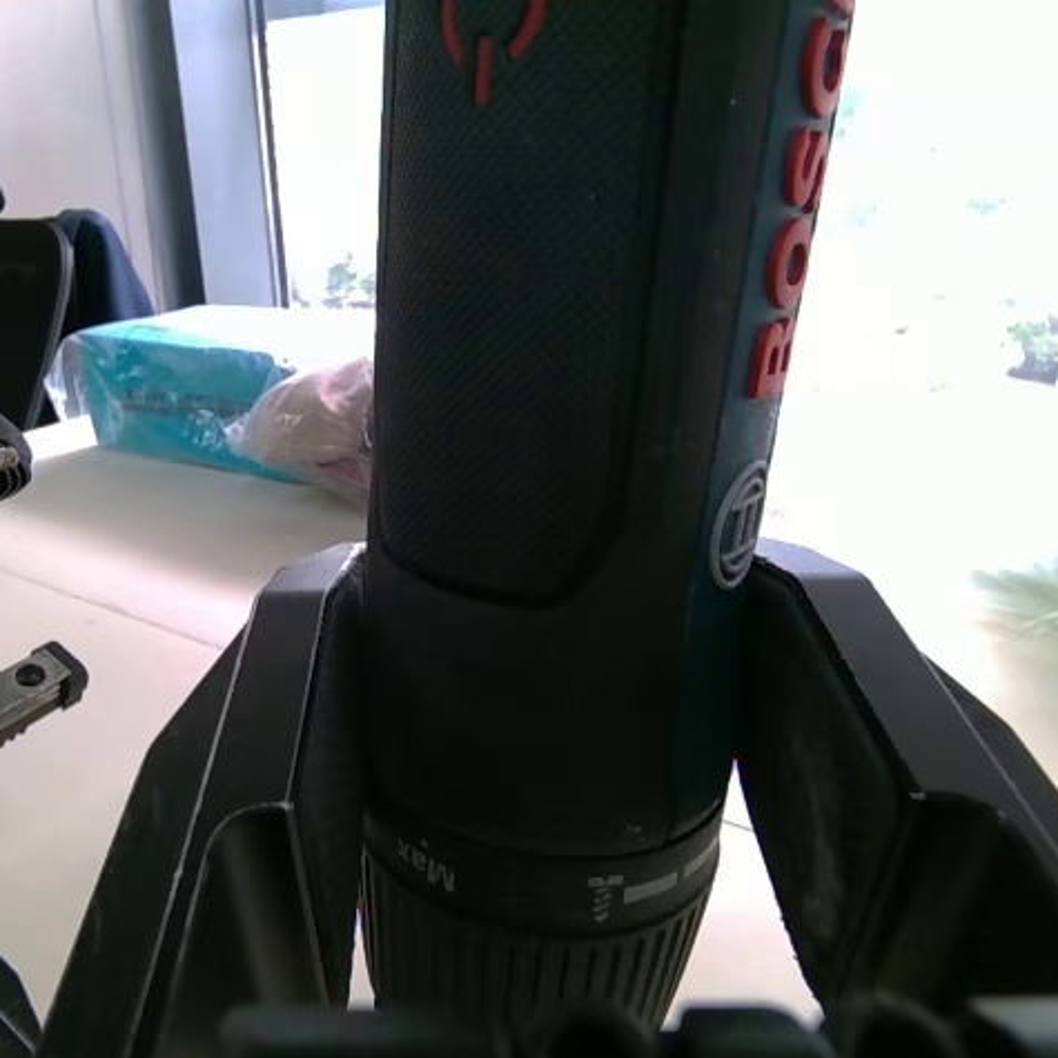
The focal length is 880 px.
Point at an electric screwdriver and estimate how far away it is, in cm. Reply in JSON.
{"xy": [584, 368], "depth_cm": 6.4}
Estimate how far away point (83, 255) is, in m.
0.999
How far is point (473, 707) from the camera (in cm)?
7.6
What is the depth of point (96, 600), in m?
0.440
